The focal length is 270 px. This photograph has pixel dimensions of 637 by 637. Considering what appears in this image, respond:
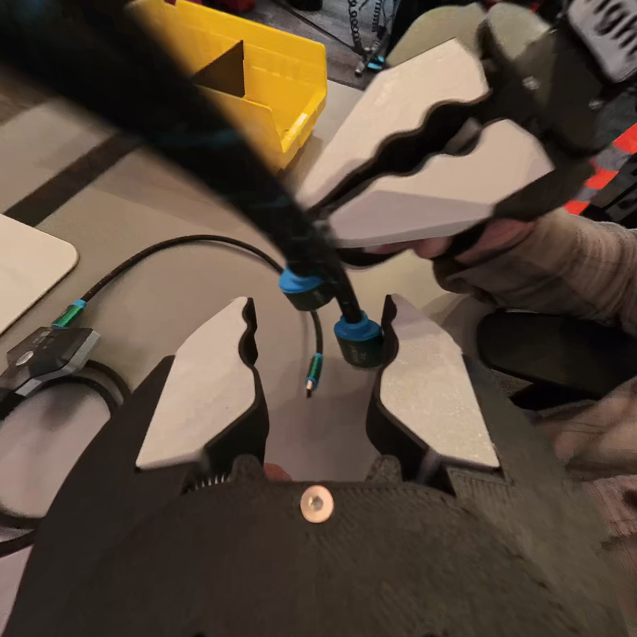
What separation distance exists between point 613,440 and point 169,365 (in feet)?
1.021

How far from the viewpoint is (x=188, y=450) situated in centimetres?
6.2

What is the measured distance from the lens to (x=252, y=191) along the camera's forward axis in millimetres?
46

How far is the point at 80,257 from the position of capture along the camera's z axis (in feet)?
1.039

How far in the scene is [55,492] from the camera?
218 millimetres

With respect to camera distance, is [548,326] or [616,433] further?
[548,326]

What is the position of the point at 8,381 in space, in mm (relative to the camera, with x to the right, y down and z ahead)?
(-247, 50, 213)

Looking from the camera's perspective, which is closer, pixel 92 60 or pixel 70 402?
pixel 92 60

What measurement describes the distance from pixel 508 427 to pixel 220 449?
0.231 feet

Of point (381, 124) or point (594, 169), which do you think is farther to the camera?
point (594, 169)

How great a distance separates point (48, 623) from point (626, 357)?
45.4 centimetres

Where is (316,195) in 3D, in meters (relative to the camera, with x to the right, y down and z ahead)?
(-0.001, -0.034, 0.074)

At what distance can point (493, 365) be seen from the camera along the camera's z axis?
0.289 m

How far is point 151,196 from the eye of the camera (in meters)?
0.372

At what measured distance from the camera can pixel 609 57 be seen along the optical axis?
4.46 inches

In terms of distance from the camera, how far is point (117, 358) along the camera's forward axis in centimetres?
27.1

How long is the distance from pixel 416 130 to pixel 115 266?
357 mm
